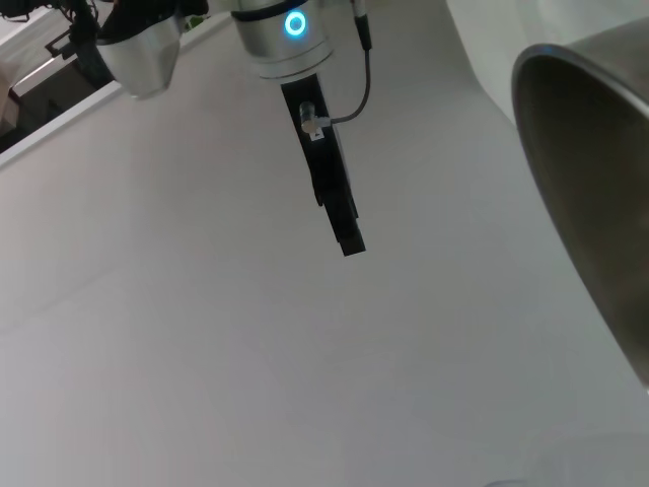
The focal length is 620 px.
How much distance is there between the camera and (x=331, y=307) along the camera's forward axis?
0.633m

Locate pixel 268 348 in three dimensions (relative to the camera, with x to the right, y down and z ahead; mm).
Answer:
(-51, 106, 641)

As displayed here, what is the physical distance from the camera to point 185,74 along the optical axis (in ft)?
3.411

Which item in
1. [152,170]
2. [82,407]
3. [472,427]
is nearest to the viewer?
[472,427]

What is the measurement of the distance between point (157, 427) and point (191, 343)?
0.096 metres

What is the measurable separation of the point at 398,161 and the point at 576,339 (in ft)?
0.945

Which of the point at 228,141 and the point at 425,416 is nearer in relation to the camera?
the point at 425,416

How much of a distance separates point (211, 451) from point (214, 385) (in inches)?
2.78

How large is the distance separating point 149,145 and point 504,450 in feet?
2.316

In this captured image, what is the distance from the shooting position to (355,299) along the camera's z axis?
0.626m

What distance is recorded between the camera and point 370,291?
2.045 ft

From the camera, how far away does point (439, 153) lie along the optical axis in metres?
0.687

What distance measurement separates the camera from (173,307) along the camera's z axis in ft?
2.430

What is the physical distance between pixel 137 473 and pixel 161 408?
67 mm

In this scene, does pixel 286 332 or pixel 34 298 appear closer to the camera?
pixel 286 332

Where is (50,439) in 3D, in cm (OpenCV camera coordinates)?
(-30.4, 22.1, 71.0)

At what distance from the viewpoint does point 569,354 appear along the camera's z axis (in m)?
0.510

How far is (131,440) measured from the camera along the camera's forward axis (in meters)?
0.655

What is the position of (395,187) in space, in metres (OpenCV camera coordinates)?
(0.087, -0.066, 0.688)

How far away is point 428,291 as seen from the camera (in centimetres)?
59.4

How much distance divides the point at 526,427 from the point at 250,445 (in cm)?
25.1

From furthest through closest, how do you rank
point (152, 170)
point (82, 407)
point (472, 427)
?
point (152, 170), point (82, 407), point (472, 427)

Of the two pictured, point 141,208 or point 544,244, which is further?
point 141,208
